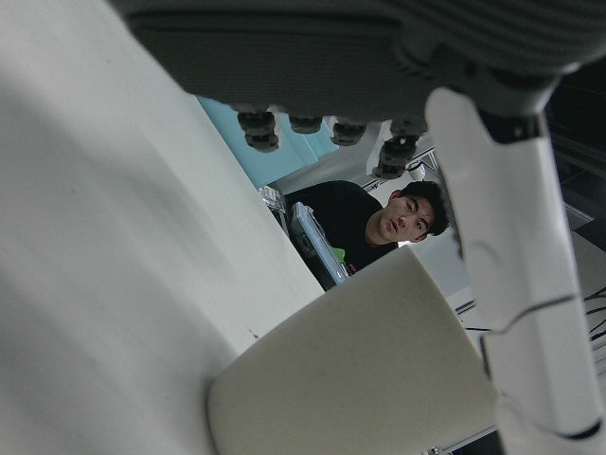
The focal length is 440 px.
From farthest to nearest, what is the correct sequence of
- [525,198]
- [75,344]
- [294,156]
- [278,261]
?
[294,156] > [278,261] > [75,344] > [525,198]

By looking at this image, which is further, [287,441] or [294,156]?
[294,156]

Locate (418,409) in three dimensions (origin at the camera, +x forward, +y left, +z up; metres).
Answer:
(0.145, -0.038, -0.061)

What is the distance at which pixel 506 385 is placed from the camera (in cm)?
9.3

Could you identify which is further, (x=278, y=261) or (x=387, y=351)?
(x=278, y=261)

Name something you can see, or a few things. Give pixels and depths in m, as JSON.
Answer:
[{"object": "beige cup", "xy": [359, 379], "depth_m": 0.150}]

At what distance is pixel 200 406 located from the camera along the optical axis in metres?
0.180

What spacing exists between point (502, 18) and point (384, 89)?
29 mm

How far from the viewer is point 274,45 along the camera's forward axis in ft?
0.247

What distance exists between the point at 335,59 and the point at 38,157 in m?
0.139

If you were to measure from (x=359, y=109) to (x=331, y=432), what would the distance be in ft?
0.371

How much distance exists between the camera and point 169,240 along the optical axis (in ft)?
0.778

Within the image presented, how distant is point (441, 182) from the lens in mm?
83

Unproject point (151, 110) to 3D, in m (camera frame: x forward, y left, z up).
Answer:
(0.327, 0.114, 0.086)

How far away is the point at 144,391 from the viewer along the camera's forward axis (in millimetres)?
152

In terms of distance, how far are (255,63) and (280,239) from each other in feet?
1.538

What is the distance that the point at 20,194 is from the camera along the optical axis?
0.145 meters

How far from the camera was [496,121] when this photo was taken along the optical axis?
0.071 meters
